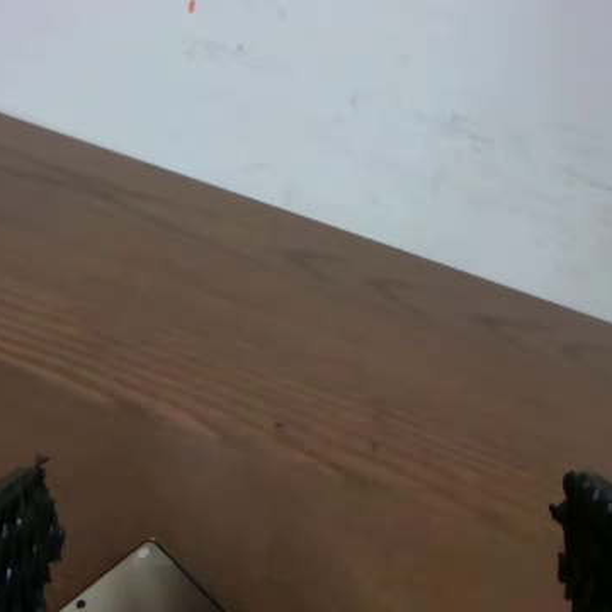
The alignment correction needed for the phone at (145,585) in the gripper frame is 8 cm left and 14 cm down.
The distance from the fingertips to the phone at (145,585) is 18 cm.
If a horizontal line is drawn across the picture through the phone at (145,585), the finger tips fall above it.
